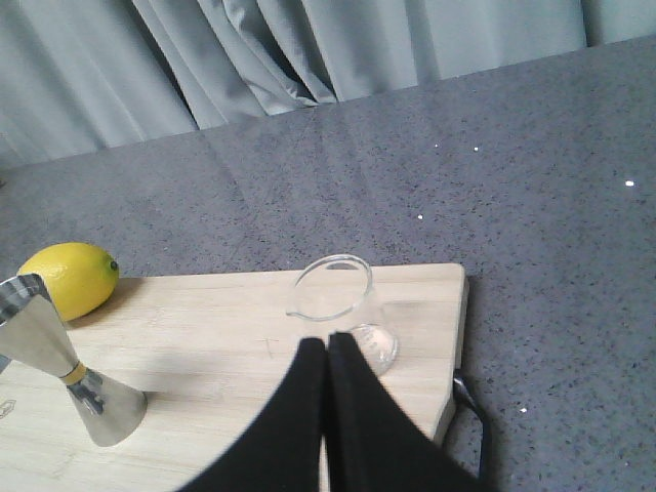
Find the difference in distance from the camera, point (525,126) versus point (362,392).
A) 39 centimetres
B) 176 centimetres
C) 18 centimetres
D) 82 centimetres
A) 39 centimetres
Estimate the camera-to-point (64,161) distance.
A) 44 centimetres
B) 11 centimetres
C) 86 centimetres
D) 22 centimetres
C) 86 centimetres
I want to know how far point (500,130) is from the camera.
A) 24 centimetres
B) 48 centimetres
B) 48 centimetres
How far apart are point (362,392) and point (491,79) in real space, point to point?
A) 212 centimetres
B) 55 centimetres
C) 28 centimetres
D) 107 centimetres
B) 55 centimetres
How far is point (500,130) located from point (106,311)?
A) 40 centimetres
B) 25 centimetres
A) 40 centimetres
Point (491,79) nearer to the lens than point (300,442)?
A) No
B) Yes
A) No
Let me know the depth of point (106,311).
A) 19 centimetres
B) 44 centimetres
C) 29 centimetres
B) 44 centimetres
